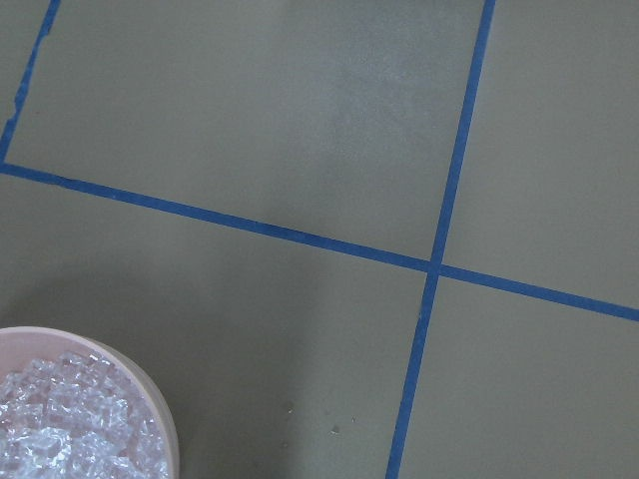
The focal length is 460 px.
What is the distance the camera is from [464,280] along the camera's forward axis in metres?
0.403

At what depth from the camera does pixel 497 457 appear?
0.382 metres

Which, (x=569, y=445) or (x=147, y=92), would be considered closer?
(x=569, y=445)

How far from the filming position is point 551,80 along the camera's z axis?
431 millimetres

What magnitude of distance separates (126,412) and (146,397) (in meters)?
0.067

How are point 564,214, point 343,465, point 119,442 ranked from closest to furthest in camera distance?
1. point 119,442
2. point 343,465
3. point 564,214

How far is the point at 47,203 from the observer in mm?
413

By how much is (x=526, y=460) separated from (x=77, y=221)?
43.6 centimetres

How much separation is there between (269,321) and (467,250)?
18.5 cm

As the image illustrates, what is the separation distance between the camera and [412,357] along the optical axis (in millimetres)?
393

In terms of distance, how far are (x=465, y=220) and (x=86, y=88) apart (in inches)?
14.51

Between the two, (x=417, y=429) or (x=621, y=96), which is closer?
(x=417, y=429)

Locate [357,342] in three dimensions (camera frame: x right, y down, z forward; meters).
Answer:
(0.032, 0.090, 0.395)

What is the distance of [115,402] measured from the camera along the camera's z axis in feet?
1.148

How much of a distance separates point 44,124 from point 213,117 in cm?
15.5

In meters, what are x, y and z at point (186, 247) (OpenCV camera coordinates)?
(-0.119, 0.009, 0.407)

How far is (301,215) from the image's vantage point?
411mm

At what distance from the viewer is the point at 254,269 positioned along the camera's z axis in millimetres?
404

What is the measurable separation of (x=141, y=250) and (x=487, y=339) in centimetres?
31.1

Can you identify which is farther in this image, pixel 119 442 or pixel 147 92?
pixel 147 92

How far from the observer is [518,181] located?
41.6 cm

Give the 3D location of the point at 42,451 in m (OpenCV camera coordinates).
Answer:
(-0.204, 0.157, 0.337)

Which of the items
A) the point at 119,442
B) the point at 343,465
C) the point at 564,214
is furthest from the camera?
the point at 564,214
